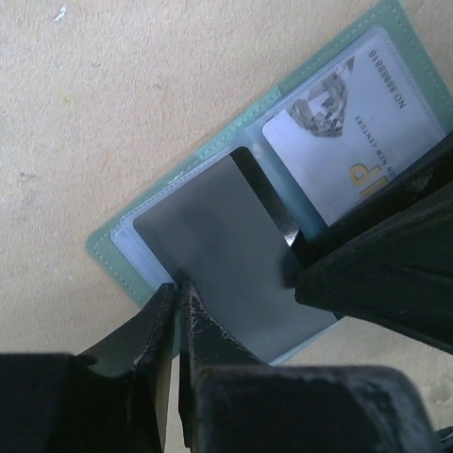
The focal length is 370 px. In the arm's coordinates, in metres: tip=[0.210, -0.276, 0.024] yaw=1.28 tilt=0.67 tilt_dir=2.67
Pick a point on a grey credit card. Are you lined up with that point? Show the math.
Grey credit card: at (219, 233)
Where the gripper would land if it went straight down: (175, 282)
Gap right in the image ≈ 0.017 m
Gap up in the image ≈ 0.022 m
Image right, in the arm's axes = (cos(yaw), sin(yaw)) = (cos(1.28), sin(1.28)) = (0.287, 0.958)
Image up, in the arm's axes = (-sin(yaw), cos(yaw)) = (-0.958, 0.287)
Move = gap right × image right + gap up × image up = 0.017 × (0.287, 0.958) + 0.022 × (-0.958, 0.287) = (-0.016, 0.023) m
Goal = tip + move = (0.210, -0.276) + (-0.016, 0.023) = (0.194, -0.253) m
Length of the move = √((-0.016)² + 0.023²) = 0.028 m
Lined up (within 0.02 m)? 0.028 ≥ 0.02, so no
